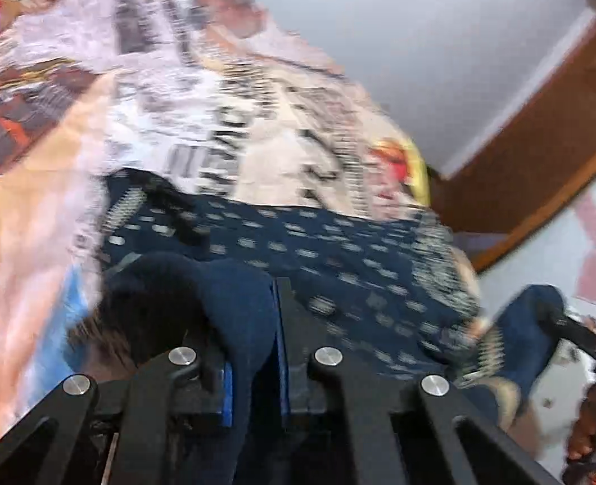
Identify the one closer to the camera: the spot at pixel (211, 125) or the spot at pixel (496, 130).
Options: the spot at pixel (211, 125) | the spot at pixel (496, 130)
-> the spot at pixel (211, 125)
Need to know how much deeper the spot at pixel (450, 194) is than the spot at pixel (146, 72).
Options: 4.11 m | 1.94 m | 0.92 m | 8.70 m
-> 1.94 m
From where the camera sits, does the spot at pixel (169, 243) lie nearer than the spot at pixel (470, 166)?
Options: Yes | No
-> Yes
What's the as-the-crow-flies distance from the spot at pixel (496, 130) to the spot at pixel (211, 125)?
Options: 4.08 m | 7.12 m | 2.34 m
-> 2.34 m
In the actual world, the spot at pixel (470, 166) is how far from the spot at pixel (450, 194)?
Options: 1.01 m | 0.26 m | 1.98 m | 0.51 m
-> 0.26 m
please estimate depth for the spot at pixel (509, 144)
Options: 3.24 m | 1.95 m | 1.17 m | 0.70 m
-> 1.95 m
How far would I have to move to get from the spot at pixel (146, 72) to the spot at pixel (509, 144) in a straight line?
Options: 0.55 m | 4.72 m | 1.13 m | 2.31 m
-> 2.31 m
